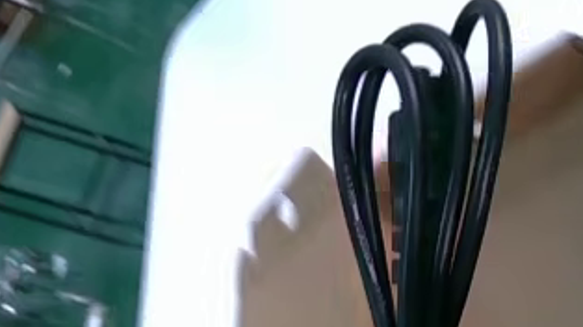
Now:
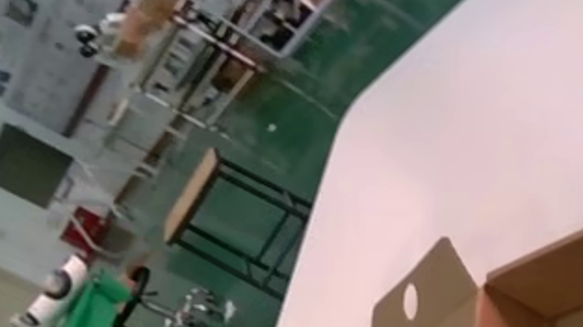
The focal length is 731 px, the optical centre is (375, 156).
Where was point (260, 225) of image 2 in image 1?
[75, 172]
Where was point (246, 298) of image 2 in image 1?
[76, 248]
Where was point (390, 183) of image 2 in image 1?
[233, 109]
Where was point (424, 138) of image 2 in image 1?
[258, 63]
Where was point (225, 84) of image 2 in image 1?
out of view
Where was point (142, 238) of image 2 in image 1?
out of view
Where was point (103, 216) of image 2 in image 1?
out of view
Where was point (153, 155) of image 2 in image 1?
out of view
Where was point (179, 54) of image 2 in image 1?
out of view
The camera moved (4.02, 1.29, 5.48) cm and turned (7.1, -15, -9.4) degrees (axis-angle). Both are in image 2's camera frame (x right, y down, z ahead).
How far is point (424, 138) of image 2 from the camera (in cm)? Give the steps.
In image 1: (258, 63)
Lens distortion: small
Without the rotation = (258, 63) rotated by (-7.1, 15, 9.4) degrees = (459, 153)
Shift in x = 459 − 424 = 35 px
Pixels from centre = 459 − 375 = 84 px
Depth = (focal length × move right − pixels from centre × move ahead) / shift = (731 × 4.02 − 84 × 5.48) / 35 = (2938.62 − 460.32) / 35 = 2478.3 / 35 = 70.8 cm
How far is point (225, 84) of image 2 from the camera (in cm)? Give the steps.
In image 1: out of view, so can't triangulate
Depth ≈ 441.2 cm
